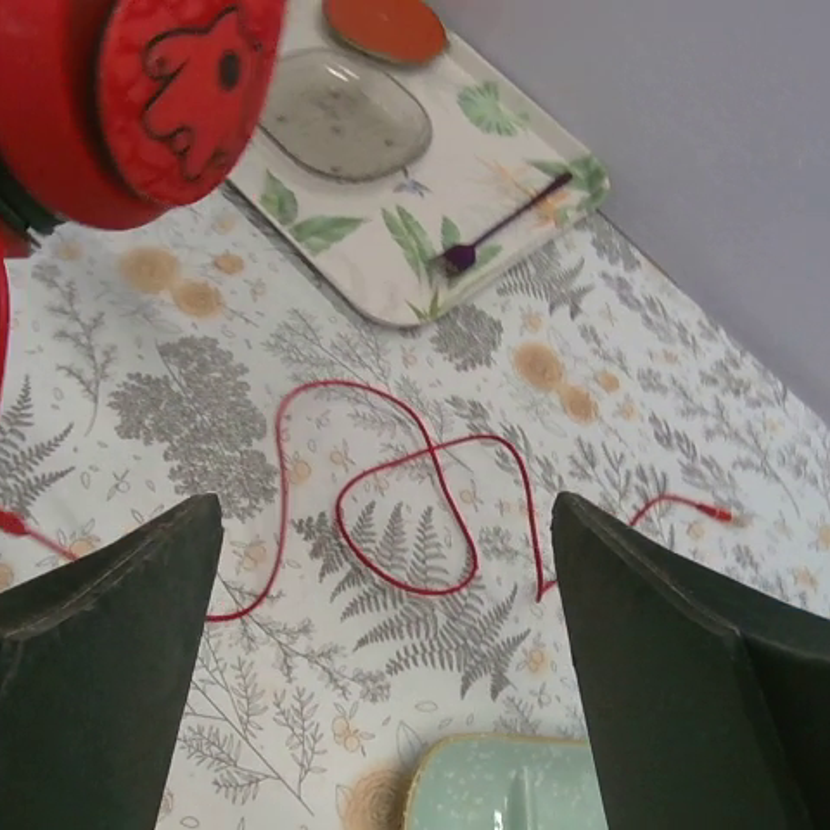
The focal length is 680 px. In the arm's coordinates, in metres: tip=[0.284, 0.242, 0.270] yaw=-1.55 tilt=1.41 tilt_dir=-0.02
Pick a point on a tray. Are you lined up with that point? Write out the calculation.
Tray: pixel (374, 234)
Where the gripper would land if it went straight down: (272, 693)
Offset right in the picture ≈ 0.046 m
Offset up in the picture ≈ 0.332 m
Picture right, in the arm's axes = (cos(yaw), sin(yaw)) = (cos(-1.55), sin(-1.55)) = (0.021, -1.000)
Picture up, in the arm's axes = (-sin(yaw), cos(yaw)) = (1.000, 0.021)
Move = offset right * picture right + offset up * picture up = 0.046 * (0.021, -1.000) + 0.332 * (1.000, 0.021) = (0.333, -0.039) m
Goal = tip + move = (0.284, 0.242) + (0.333, -0.039) = (0.617, 0.203) m
Length of the move = sqrt(0.333^2 + (-0.039)^2) = 0.335 m
Lined up (within 0.02 m)? 0.335 >= 0.02, so no
